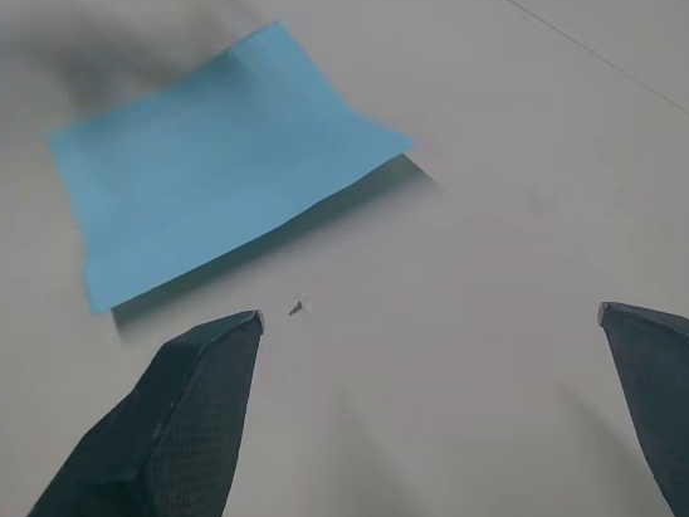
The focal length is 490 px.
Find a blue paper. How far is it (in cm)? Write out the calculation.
Location: (147, 198)
Edge pixels: (81, 224), (336, 94)
Span in the image = √((336 - 81)² + (224 - 94)²) = 286 px
True span ≈ 13.7 cm
Depth = focal length · true span / span in the image = 490 · 13.7 / 286 = 23.5 cm
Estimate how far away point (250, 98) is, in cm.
26.0
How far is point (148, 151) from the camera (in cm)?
24.1
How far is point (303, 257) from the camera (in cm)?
20.0
